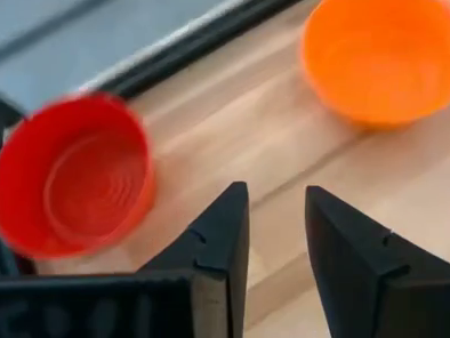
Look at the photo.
Prompt: Which of the image's two halves, right or left, should you print if you want the part of the orange bowl @ (388, 48) out of the print? Answer in JSON.
Response: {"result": "left"}

Prompt: Which way, left or right, is the correct direction to pan the camera to centre the orange bowl @ (388, 48)? Answer in JSON.
Response: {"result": "right"}

